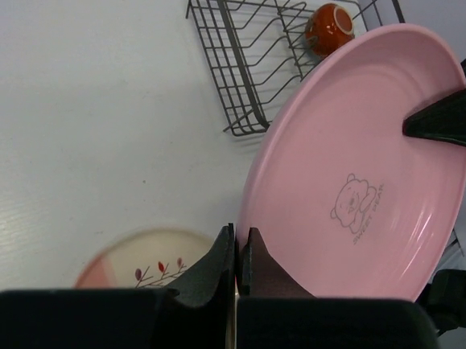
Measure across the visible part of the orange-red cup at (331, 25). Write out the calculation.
Actual size ≈ 8.4 cm
Edges: (306, 43), (349, 14)
Size in the image = √((349 − 306)² + (43 − 14)²) = 52 px
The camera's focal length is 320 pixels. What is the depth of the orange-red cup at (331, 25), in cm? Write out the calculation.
Distance = focal length × actual size / size in the image = 320 × 8.4 / 52 = 51.7 cm
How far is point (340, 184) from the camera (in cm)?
18.4
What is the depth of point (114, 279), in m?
0.34
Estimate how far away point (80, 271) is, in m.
0.33
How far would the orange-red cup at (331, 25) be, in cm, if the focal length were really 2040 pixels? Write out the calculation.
Distance = focal length × actual size / size in the image = 2040 × 8.4 / 52 = 329.5 cm
